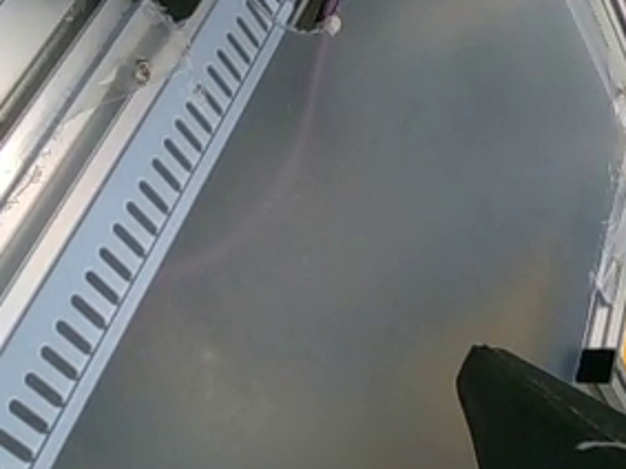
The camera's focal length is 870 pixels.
i need the depth for the surface at x=348, y=7
Roughly is fine.
458mm.
Depth-wise, the surface at x=32, y=169 or the surface at x=224, y=27: which comes first?
The surface at x=32, y=169.
Say the depth of the surface at x=228, y=56. Roughly is fine.
379mm.
For the log: distance between the surface at x=257, y=78 and the surface at x=224, y=27? Roughly is fine.
28mm.
How far from the camera would you say the surface at x=16, y=171 is? Roughly is fine.
288mm.
From where the camera stands, is the surface at x=257, y=78 or the surface at x=416, y=328 closer?
The surface at x=257, y=78.
Checking: how far is the surface at x=228, y=56 from the surface at x=16, y=171? Roughly is fine.
125mm.
